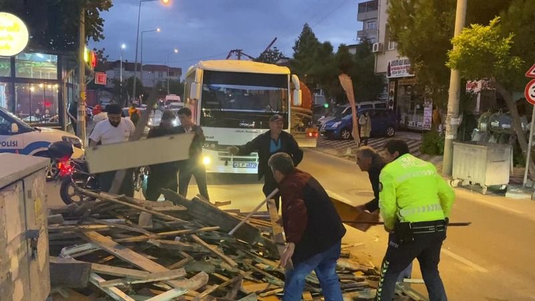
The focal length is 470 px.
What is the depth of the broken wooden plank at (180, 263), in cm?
458.2
